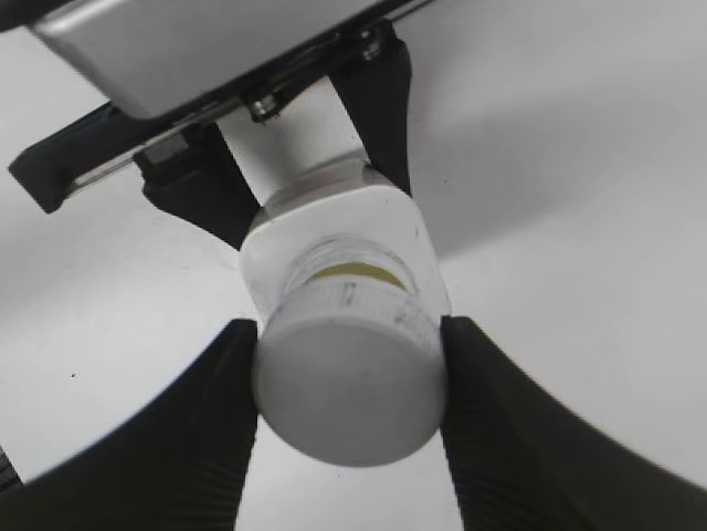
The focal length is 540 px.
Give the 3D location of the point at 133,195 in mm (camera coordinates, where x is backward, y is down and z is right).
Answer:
(-253, -23, -103)

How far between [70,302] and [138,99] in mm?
205

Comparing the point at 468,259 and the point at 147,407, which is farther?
the point at 468,259

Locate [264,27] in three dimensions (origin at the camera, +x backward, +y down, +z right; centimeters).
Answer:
(-9.1, -3.6, -1.5)

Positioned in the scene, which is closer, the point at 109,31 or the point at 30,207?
the point at 109,31

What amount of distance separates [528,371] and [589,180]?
3.79 inches

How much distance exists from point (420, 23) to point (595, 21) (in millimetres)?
76

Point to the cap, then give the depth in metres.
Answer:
(351,382), 0.102 metres

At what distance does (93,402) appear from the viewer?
27.4 cm

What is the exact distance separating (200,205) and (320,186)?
0.039 metres

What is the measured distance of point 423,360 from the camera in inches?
3.97

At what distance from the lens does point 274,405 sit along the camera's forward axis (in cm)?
10.6

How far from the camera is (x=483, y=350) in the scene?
10.0 cm

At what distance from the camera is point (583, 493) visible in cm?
6.1

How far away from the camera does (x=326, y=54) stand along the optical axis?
0.168 meters

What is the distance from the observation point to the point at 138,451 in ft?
0.235

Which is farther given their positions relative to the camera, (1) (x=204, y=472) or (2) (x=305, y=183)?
(2) (x=305, y=183)

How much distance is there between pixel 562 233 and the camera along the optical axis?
0.255 m
